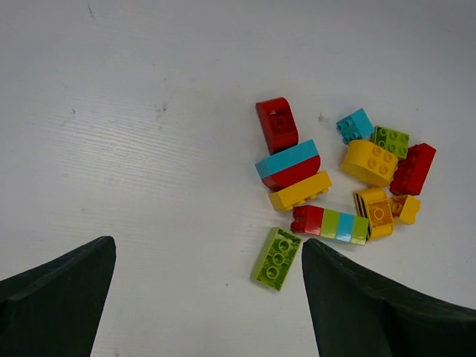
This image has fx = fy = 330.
Before I do anything, I need to know how wide the green brick @ x=282, y=244 is.
=> A gripper closing on the green brick @ x=282, y=244 needs an opening of about 3.6 centimeters.
How far are the yellow brick @ x=317, y=184 and the green brick @ x=282, y=244 from each other?
=> The real-world distance between the yellow brick @ x=317, y=184 and the green brick @ x=282, y=244 is approximately 7.6 centimeters.
Give me the range from the camera to the green brick @ x=282, y=244.
=> The green brick @ x=282, y=244 sits 36.9 centimeters from the camera.
How long does the green brick @ x=282, y=244 measure from end to end?
=> The length of the green brick @ x=282, y=244 is about 6.3 centimeters.
Compute the depth of the yellow brick @ x=317, y=184 in camera coordinates.
=> The distance between the camera and the yellow brick @ x=317, y=184 comes out to 35.9 centimeters.
